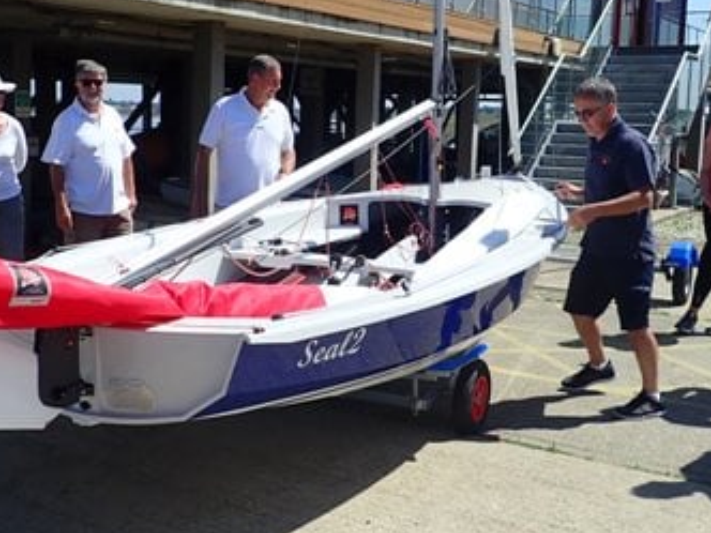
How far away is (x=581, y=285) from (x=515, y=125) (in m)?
2.36

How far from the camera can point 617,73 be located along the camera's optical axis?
17.6 meters

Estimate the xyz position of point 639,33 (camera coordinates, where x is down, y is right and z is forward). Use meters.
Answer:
(-5.24, 6.34, 23.15)

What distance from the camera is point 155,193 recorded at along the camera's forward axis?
1577 centimetres

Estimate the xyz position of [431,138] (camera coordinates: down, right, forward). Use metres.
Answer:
(-0.65, 0.38, 5.16)

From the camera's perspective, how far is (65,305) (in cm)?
299

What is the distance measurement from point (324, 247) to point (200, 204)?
1.00 meters

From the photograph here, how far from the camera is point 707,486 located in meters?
4.40

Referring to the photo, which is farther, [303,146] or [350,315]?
[303,146]

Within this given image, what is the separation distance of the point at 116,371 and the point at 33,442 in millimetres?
1517

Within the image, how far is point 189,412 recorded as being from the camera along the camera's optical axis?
10.9 feet

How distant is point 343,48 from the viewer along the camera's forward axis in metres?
15.3

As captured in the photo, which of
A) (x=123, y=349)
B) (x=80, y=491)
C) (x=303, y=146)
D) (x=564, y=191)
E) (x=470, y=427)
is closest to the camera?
(x=123, y=349)

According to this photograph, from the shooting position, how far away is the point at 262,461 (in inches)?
174

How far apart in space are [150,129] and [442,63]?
47.5 feet

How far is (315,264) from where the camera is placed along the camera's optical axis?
496 cm

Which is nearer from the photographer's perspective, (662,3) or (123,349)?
(123,349)

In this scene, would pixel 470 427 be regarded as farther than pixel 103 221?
No

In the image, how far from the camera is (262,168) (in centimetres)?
583

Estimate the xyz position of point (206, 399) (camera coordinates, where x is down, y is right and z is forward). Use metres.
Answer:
(0.43, -0.49, 3.32)

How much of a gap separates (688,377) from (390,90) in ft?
69.5

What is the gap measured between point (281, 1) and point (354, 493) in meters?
7.68

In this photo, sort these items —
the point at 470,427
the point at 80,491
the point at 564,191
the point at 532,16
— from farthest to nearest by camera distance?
the point at 532,16 → the point at 564,191 → the point at 470,427 → the point at 80,491
